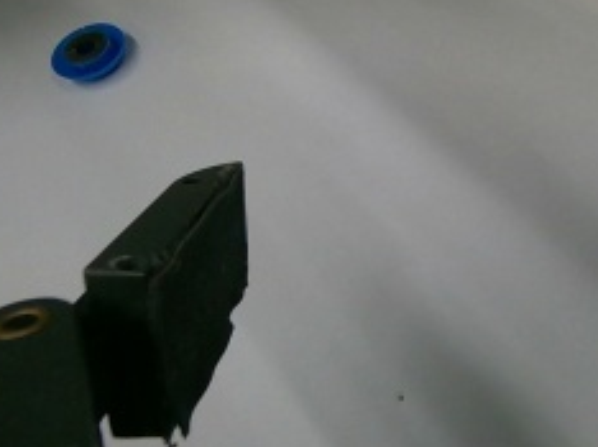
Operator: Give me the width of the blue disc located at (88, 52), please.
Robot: 2.8 cm.
